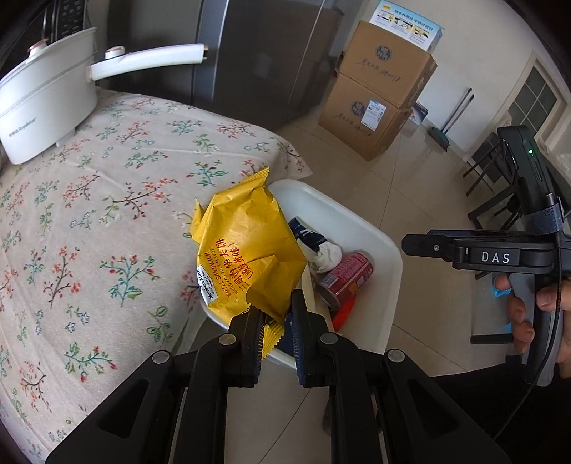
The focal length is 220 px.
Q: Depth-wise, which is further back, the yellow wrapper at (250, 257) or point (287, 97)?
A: Looks like point (287, 97).
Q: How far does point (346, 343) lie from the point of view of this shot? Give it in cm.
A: Close to 7.2 centimeters.
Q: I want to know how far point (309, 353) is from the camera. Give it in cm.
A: 7.1 centimeters, roughly.
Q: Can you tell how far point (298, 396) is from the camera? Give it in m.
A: 0.383 meters.
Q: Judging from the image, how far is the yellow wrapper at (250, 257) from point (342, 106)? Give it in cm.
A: Looks like 100.1 centimeters.
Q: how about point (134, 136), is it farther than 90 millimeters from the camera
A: Yep.
